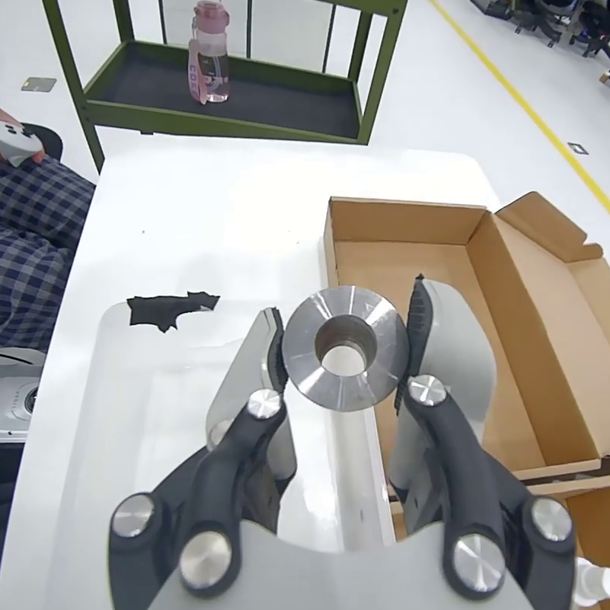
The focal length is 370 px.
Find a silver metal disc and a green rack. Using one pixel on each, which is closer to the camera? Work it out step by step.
Silver metal disc: pixel (356, 317), depth ≈ 11.7 cm
Green rack: pixel (138, 89), depth ≈ 89.2 cm
Comparison: 11.7 < 89.2
Closer to the camera: silver metal disc
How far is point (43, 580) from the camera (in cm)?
24.6
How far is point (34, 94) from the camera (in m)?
1.433
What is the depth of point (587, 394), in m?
0.345
